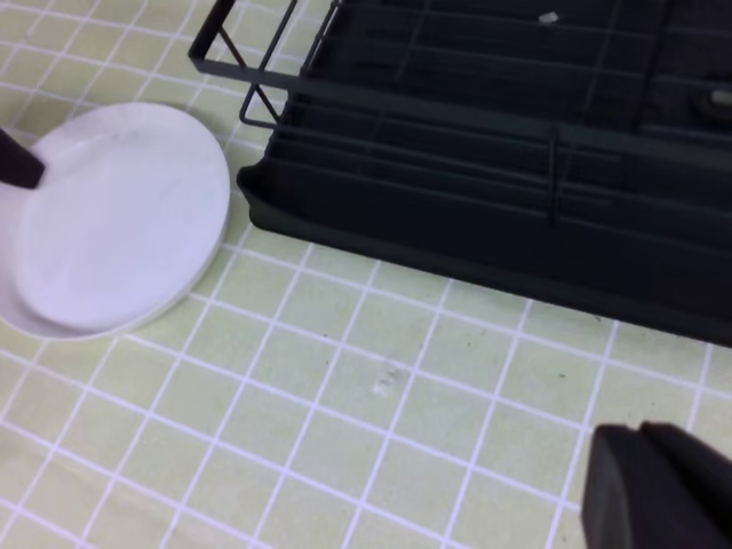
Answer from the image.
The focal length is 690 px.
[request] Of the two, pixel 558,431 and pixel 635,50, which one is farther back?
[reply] Pixel 635,50
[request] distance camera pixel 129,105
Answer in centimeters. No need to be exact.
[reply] 52 cm
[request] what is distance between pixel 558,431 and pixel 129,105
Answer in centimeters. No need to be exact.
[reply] 38 cm
